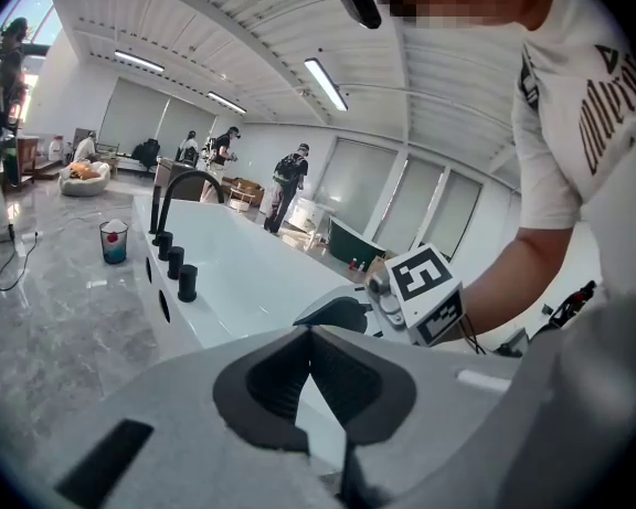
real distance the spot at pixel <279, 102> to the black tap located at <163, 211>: 4.49 m
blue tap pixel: Blue tap not found
